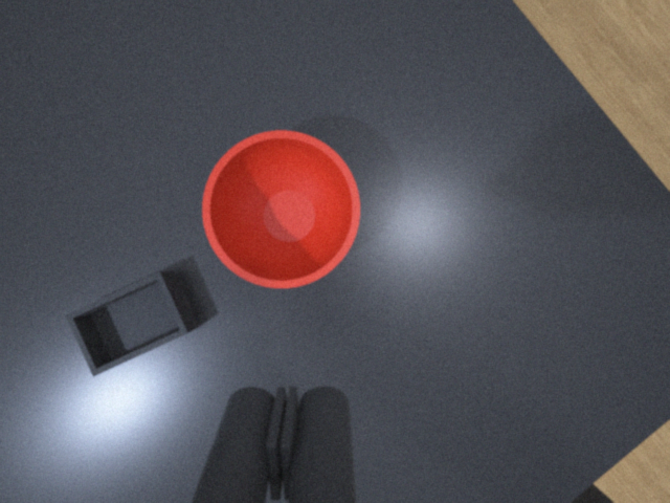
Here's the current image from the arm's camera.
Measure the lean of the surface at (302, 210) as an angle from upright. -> About 90°.
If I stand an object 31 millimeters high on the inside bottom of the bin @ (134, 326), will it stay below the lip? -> No.
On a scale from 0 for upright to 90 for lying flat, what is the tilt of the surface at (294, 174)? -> About 48°.
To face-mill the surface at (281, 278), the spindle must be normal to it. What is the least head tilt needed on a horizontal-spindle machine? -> About 14°.
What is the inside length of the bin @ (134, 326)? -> About 63 millimeters.
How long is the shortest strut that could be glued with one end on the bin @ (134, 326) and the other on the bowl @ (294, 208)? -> About 48 millimeters.
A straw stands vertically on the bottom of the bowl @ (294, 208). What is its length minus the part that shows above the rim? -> About 42 millimeters.
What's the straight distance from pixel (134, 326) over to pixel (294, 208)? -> About 146 millimeters.
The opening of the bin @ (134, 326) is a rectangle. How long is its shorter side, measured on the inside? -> About 38 millimeters.
